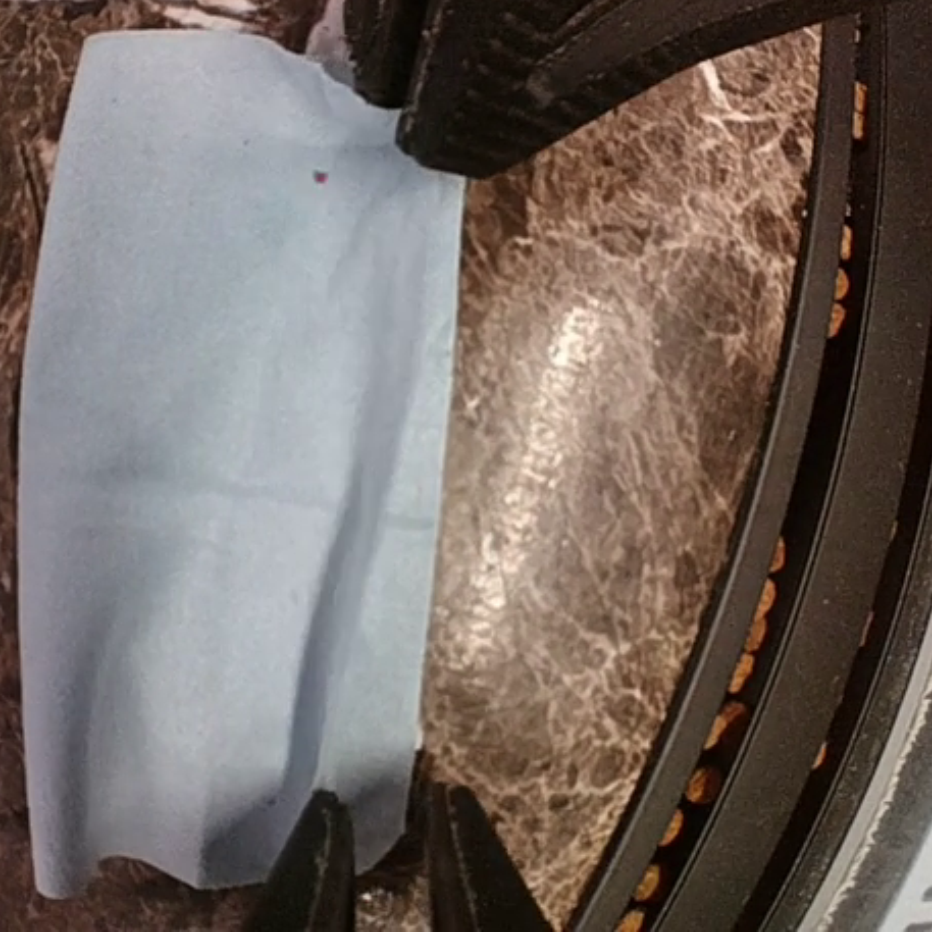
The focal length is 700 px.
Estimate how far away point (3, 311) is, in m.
0.100
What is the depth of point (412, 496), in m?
0.104
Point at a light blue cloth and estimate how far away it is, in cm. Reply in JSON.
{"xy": [237, 376], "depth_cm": 10.0}
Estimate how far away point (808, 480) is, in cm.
11.4
